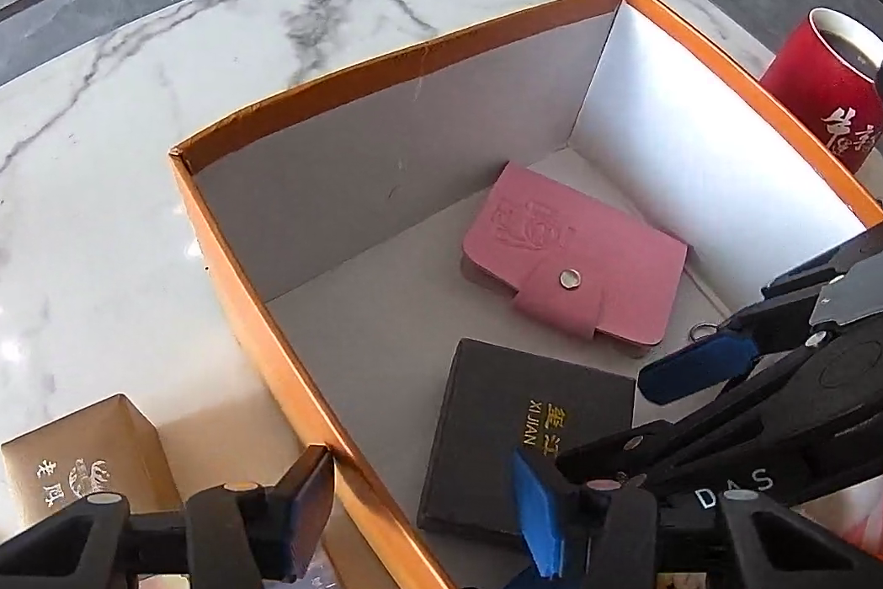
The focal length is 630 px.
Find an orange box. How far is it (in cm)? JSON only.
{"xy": [399, 68], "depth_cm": 20.9}
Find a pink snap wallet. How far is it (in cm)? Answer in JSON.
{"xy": [571, 262], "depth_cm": 28.3}
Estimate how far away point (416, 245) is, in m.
0.300
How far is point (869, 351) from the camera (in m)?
0.111
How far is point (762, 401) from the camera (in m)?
0.128
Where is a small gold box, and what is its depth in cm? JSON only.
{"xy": [87, 464], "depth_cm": 19.7}
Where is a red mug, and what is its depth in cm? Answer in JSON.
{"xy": [828, 85], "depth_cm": 30.6}
